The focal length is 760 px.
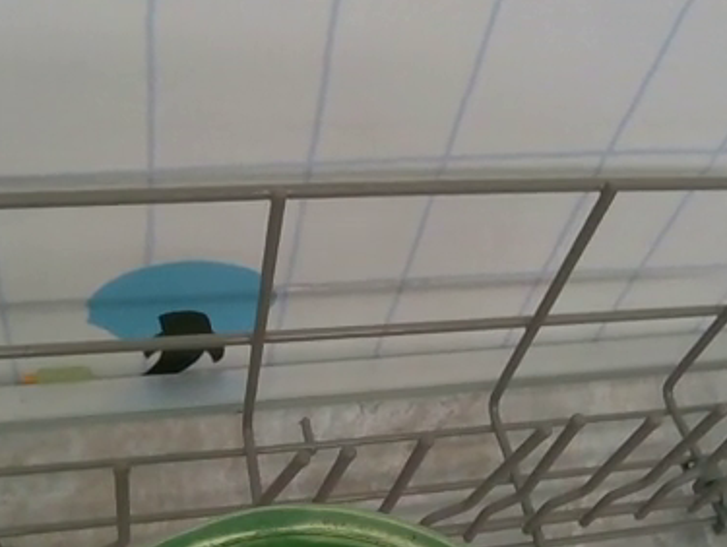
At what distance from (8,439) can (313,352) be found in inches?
6.21

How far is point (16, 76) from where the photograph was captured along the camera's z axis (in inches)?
10.33

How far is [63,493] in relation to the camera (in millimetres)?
314

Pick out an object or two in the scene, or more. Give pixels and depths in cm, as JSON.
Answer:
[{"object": "dish rack", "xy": [431, 193], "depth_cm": 32.9}]

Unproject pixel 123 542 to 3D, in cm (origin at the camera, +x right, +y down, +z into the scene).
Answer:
(-10.0, 11.2, 30.1)

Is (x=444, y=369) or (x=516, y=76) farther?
(x=444, y=369)

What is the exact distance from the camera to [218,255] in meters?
0.347

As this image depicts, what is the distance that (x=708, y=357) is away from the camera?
1.530 ft

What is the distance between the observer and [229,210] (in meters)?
0.330

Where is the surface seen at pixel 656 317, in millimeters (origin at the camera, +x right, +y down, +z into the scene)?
(158, 25, 424)

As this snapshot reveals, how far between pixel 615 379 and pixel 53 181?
30.5cm

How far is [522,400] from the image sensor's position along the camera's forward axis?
0.400m

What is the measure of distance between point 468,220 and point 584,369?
0.121 meters

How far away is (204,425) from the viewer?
0.363m

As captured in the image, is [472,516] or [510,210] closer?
[472,516]

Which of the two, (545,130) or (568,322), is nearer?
(545,130)

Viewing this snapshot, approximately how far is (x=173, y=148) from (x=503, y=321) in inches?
7.88

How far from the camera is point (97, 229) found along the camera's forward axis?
0.319 metres
